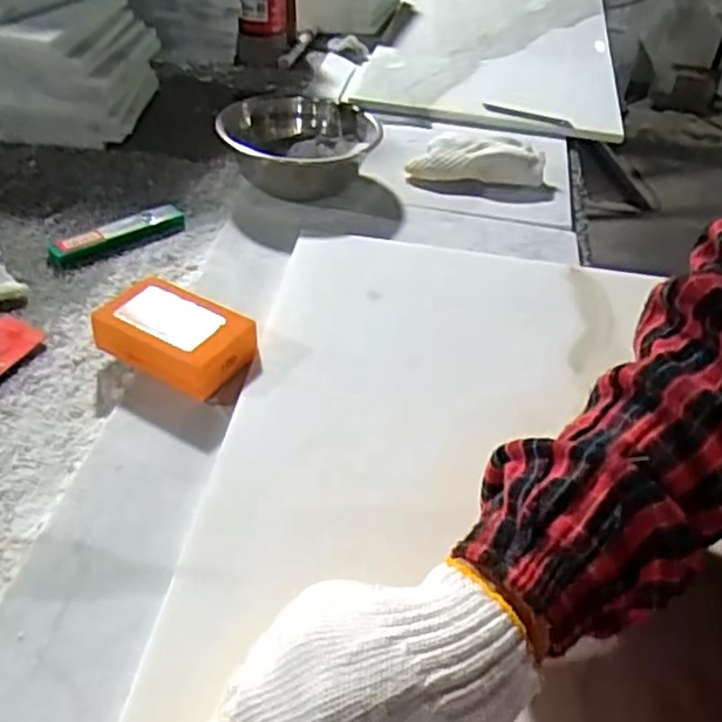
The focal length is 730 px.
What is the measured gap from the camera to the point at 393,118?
832 mm

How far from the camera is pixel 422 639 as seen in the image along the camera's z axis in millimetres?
260

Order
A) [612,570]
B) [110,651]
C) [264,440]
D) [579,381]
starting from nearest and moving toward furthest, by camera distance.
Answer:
[612,570] → [110,651] → [264,440] → [579,381]

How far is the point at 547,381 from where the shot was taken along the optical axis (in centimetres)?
48.8

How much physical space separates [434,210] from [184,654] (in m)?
0.466

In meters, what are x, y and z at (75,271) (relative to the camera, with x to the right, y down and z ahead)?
(-0.229, -0.072, 0.581)

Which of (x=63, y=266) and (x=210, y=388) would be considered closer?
(x=210, y=388)

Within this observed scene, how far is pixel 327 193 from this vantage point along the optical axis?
0.680 meters

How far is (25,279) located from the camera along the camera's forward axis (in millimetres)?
569

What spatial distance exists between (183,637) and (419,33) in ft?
3.139

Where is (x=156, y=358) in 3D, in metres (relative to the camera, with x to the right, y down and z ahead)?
(-0.131, -0.002, 0.462)

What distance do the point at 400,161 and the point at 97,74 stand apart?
1.019ft

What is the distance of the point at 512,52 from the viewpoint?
0.977m

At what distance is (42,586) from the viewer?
36.0 centimetres

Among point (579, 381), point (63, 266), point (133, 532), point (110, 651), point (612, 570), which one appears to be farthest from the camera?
point (63, 266)

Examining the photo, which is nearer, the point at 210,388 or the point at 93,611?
the point at 93,611

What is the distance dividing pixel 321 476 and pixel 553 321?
0.726ft

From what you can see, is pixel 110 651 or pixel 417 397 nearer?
pixel 110 651

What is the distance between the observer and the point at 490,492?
0.354m

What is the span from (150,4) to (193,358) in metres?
0.707

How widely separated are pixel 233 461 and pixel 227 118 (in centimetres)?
39.5

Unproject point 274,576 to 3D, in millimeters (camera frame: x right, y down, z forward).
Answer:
(-44, 110, 370)

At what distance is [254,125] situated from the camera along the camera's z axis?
2.395 feet
